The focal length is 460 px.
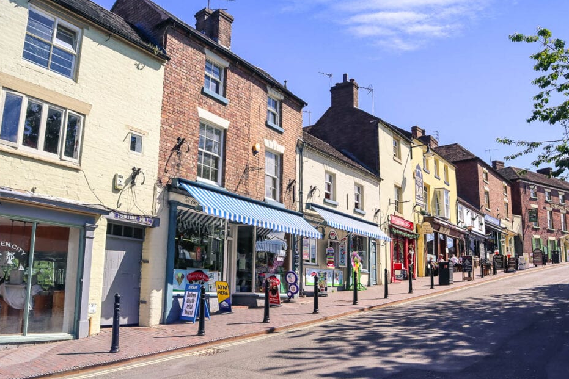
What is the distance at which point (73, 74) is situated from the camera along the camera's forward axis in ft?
34.7

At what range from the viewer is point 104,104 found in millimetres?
11053

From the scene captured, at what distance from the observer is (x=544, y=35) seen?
1393cm

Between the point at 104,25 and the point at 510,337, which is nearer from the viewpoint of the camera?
the point at 510,337

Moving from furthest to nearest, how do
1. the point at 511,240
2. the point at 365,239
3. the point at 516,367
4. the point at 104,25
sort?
the point at 511,240
the point at 365,239
the point at 104,25
the point at 516,367

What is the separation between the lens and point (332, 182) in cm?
2047

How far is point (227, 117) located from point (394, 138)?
48.6 ft

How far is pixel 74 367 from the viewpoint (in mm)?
7491

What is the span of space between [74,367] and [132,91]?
22.7 feet

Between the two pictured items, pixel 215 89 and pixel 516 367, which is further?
pixel 215 89

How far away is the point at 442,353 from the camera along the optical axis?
7937mm

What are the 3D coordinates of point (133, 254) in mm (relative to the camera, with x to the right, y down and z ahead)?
(-3838, 1646, 11711)

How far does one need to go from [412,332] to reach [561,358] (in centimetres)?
291

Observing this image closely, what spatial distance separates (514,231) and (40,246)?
47780 millimetres

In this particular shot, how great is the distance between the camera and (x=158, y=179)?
1211 cm

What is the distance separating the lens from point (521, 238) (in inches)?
1907

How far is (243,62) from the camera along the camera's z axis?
15541 millimetres

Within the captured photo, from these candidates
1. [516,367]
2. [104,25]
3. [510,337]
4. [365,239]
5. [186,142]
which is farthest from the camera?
[365,239]

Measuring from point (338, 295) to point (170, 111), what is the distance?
10022 millimetres

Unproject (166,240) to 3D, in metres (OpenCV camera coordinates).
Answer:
(-3.12, 1.36, 12.21)

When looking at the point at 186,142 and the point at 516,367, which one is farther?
the point at 186,142

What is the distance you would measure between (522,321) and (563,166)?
5.72 meters

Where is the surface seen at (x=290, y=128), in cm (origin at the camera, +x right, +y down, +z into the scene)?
(24, -238, 1800)
